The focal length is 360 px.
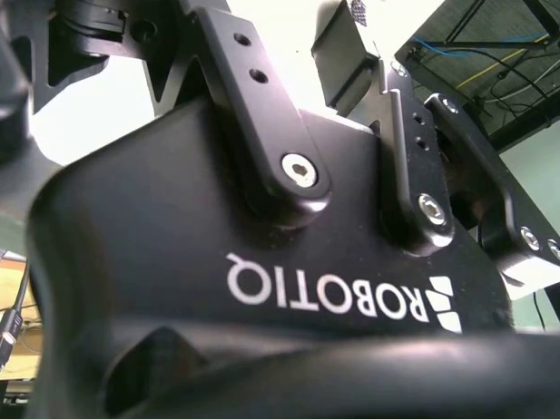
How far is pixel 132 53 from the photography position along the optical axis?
0.119 metres

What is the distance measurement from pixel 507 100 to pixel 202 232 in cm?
165.1

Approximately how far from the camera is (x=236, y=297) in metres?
0.062

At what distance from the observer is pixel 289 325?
64 millimetres

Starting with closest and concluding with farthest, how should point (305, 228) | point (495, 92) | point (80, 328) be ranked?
point (80, 328), point (305, 228), point (495, 92)

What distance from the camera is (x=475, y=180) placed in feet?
0.416

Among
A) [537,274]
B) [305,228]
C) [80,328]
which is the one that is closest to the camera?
[80,328]

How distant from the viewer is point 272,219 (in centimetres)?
7.2

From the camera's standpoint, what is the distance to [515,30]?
1125 millimetres

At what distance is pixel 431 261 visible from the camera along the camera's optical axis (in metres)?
0.090

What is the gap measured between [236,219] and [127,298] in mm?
25

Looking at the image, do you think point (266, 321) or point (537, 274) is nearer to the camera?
point (266, 321)

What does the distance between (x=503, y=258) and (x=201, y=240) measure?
94 mm

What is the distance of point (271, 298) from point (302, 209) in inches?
0.71

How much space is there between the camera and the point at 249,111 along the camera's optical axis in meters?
0.079

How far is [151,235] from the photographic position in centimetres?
6.2

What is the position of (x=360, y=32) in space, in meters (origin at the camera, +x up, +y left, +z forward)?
(0.074, -0.034, 0.149)

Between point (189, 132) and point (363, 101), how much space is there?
80 millimetres

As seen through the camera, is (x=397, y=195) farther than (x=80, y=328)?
Yes

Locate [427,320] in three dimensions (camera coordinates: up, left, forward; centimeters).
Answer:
(-2.4, -3.3, 7.9)

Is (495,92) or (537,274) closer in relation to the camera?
(537,274)

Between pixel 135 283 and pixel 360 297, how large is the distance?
0.044m

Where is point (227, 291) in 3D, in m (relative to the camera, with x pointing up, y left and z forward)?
(-0.014, 0.009, 0.062)
